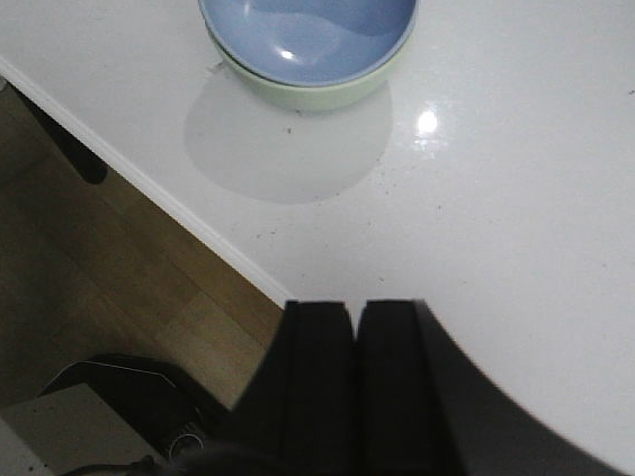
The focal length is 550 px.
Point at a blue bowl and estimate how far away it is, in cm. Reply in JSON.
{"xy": [307, 9], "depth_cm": 39.1}
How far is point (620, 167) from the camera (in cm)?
37.1
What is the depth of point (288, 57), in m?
0.386
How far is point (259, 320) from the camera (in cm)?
111.8
